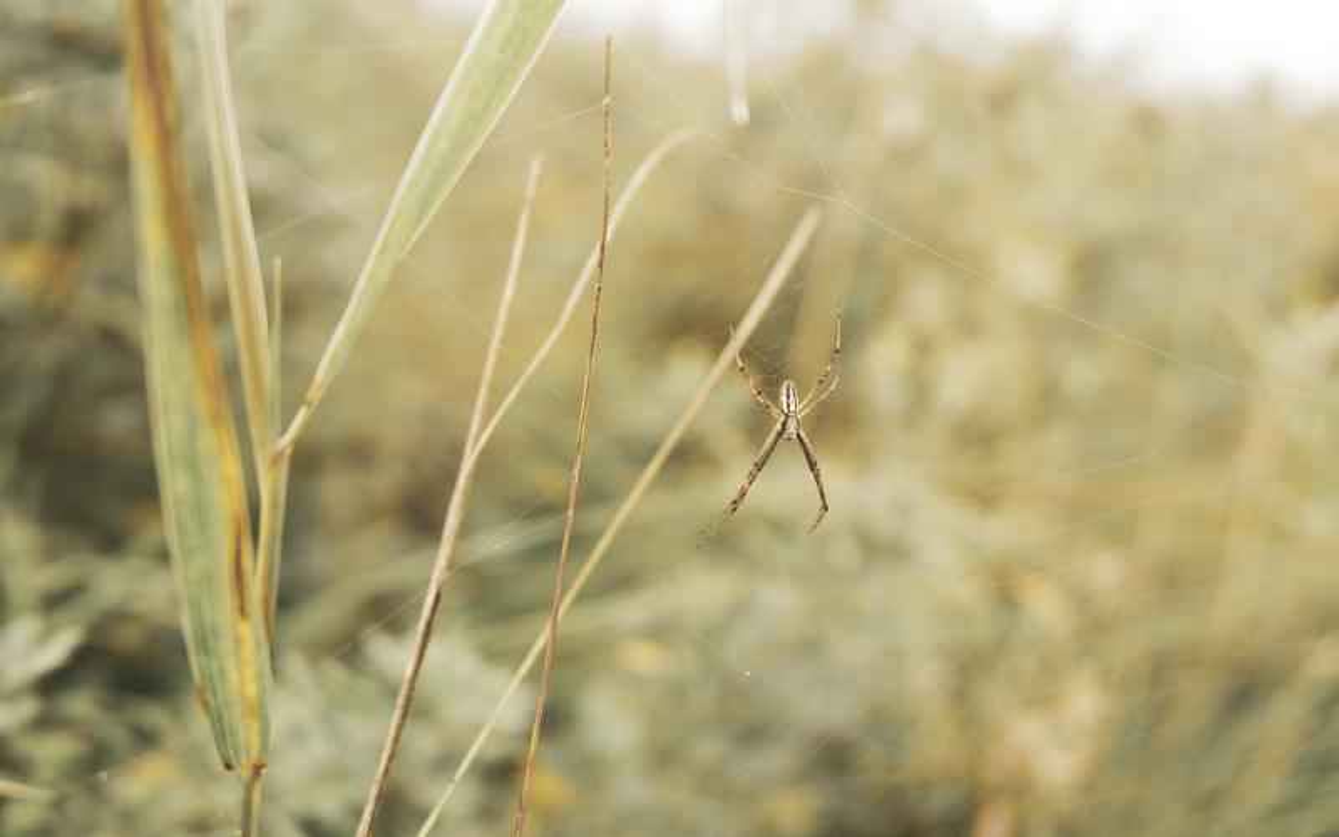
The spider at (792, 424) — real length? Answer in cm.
The overall length of the spider at (792, 424) works out to 4.0 centimeters.
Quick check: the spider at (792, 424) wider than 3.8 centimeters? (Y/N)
N
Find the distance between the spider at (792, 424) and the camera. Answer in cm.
Along the camera's viewing axis, the spider at (792, 424) is 22.8 centimeters out.
